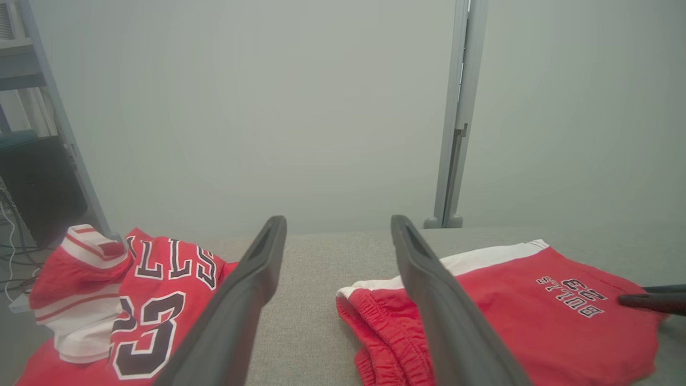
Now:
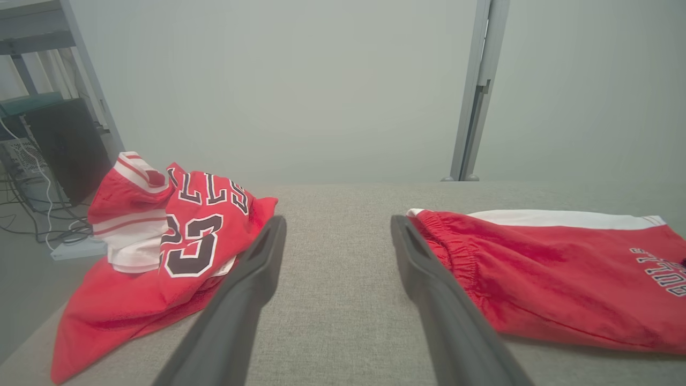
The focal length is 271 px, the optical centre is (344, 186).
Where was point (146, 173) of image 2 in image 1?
[99, 248]
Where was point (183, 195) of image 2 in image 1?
[141, 271]
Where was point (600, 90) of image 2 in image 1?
[573, 131]
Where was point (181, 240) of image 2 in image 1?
[136, 327]
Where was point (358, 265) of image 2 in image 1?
[339, 348]
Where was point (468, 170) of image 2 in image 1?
[451, 210]
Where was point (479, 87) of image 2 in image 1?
[457, 130]
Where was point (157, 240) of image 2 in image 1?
[110, 324]
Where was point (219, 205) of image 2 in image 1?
[182, 279]
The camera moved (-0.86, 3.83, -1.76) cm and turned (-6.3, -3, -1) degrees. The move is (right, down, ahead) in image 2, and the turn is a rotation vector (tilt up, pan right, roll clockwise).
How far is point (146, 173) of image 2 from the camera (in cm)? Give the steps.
Same point in image 1: (99, 248)
Lens distortion: too large to triangulate
Estimated depth ≈ 26.9 cm
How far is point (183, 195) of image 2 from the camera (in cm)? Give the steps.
Same point in image 1: (141, 271)
Lens distortion: small
Without the rotation = (141, 271) rotated by (6.3, 3, 1) degrees = (166, 234)
Parallax in y = 234 - 195 = 39 px
Pixels from centre = 234 - 186 = 48 px
Depth = (focal length * move down - pixels from centre * move ahead) / parallax = (271 * 3.83 - 48 * (-1.76)) / 39 = (1037.93 - (-84.48)) / 39 = 1122.41 / 39 = 28.8 cm
